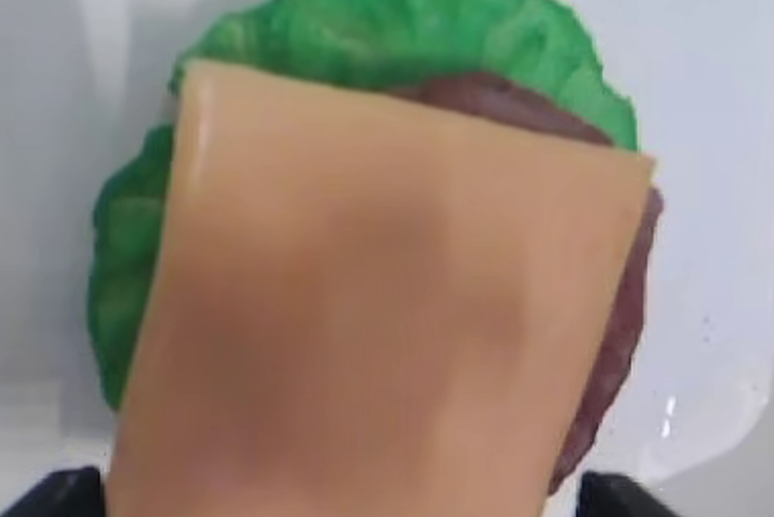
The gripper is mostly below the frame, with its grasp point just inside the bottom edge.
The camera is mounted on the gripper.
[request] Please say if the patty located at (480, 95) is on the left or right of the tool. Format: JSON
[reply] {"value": "right"}
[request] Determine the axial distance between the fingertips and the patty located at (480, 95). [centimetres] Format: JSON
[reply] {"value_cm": 5.6}
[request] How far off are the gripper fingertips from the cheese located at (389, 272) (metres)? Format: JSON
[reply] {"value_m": 0.042}
